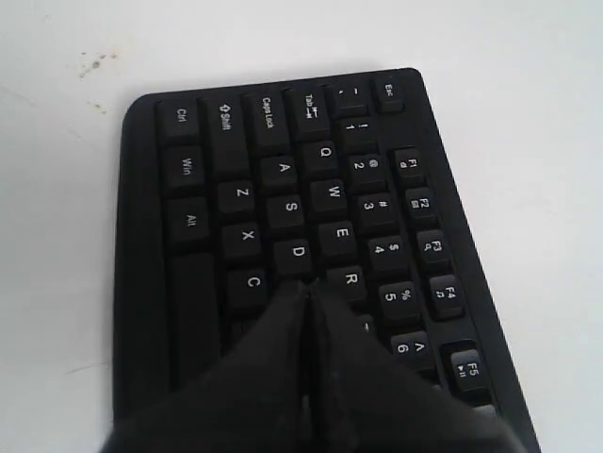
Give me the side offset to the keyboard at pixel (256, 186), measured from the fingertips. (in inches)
Left: 0.8 in.
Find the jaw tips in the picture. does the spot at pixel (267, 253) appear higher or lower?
Higher.
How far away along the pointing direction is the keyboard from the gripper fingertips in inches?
3.4 in.
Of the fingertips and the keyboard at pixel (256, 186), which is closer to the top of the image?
The keyboard at pixel (256, 186).
